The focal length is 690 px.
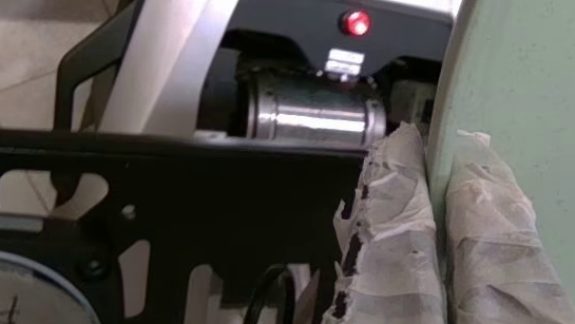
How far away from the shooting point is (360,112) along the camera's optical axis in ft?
2.65

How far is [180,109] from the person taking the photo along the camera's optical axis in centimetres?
74.0

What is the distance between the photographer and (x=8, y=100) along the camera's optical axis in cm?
92.8

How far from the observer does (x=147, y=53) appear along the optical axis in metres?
0.72

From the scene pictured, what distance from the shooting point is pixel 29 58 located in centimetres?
91.8

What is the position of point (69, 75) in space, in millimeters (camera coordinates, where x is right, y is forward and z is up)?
(-216, 728, 86)

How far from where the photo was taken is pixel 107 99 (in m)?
0.75

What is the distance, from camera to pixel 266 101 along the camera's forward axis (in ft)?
2.62

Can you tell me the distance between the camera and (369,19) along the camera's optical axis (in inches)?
30.17

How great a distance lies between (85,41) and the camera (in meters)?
0.72

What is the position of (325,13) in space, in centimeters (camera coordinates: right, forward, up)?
(4.3, 75.1, 16.0)
